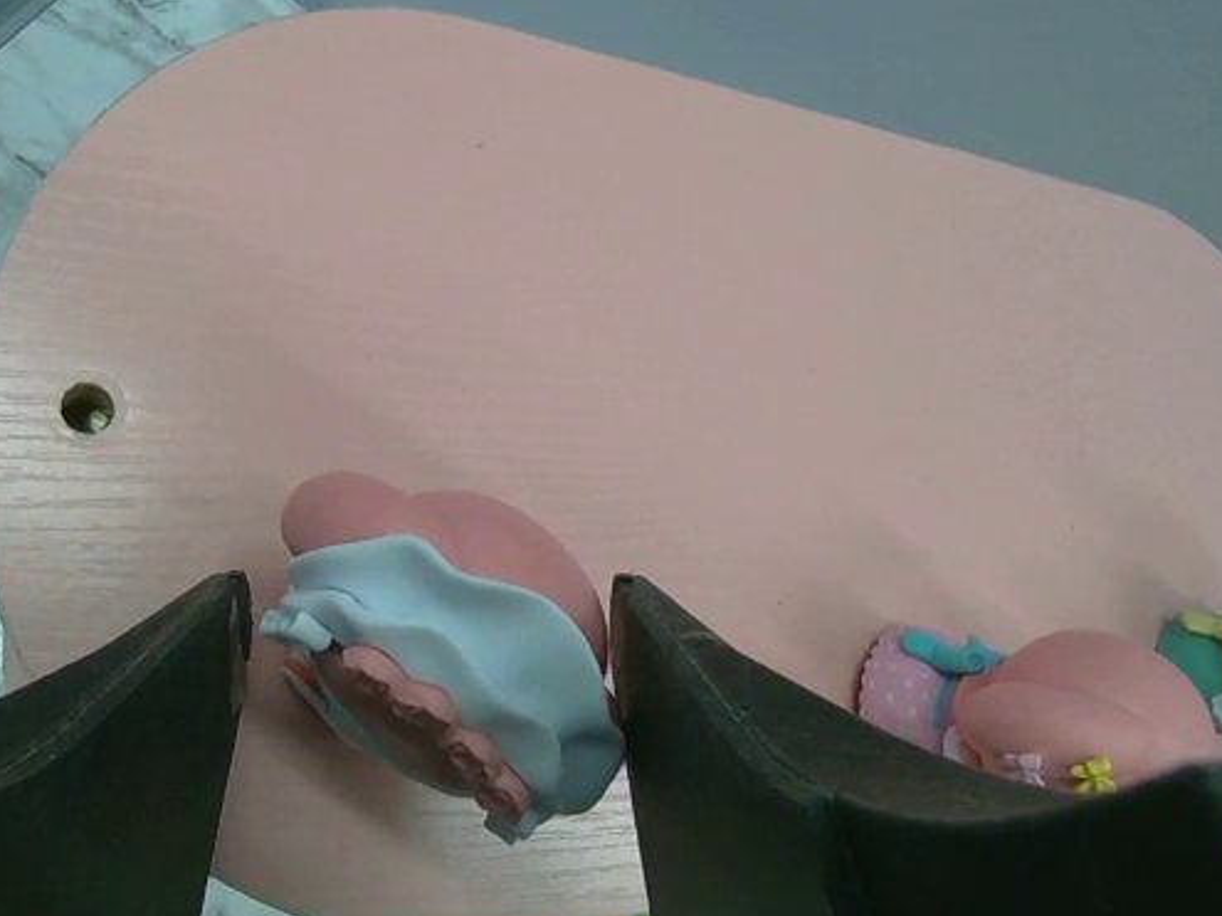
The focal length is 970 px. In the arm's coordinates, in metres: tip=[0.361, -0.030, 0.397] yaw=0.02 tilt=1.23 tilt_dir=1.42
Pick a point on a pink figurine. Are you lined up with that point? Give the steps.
Pink figurine: pixel (438, 620)
Going straight down, the gripper lands at: (427, 600)
Offset right in the picture ~ -0.013 m
Offset up in the picture ~ -0.010 m
Picture right, in the arm's axes = (cos(yaw), sin(yaw)) = (cos(0.02), sin(0.02)) = (1.000, 0.020)
Picture up, in the arm's axes = (-sin(yaw), cos(yaw)) = (-0.020, 1.000)
Move = offset right * picture right + offset up * picture up = -0.013 * (1.000, 0.020) + (-0.010) * (-0.020, 1.000) = (-0.013, -0.010) m
Target = tip + move = (0.361, -0.030) + (-0.013, -0.010) = (0.348, -0.040) m
Distance to move = sqrt((-0.013)**2 + (-0.010)**2) = 0.016 m
Lined up (within 0.02 m)? 0.016 < 0.02, so yes
